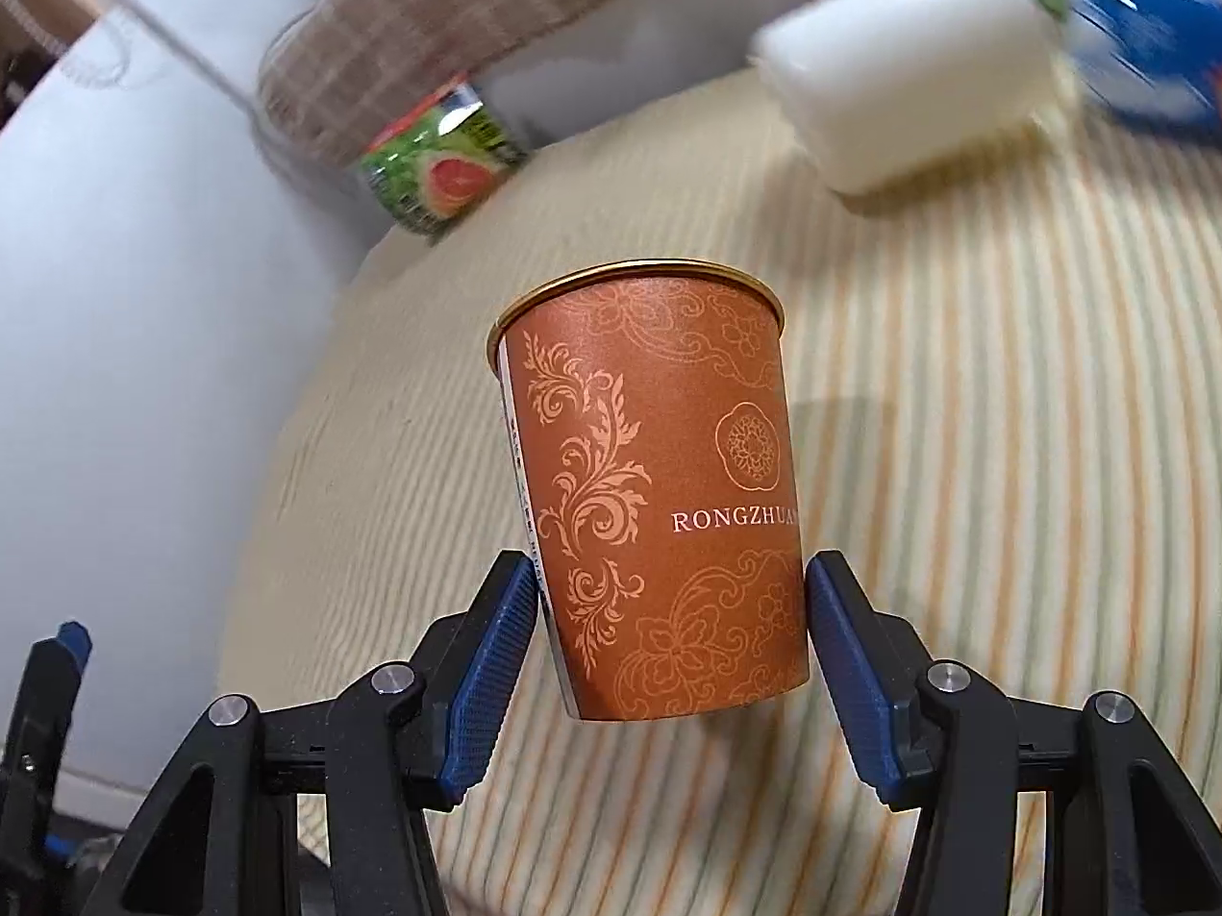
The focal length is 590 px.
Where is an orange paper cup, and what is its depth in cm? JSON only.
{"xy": [659, 486], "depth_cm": 9.8}
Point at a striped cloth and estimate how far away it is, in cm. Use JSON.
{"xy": [1115, 444], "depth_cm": 12.1}
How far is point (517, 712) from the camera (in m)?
0.175
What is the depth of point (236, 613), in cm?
31.4
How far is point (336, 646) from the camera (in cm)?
24.0
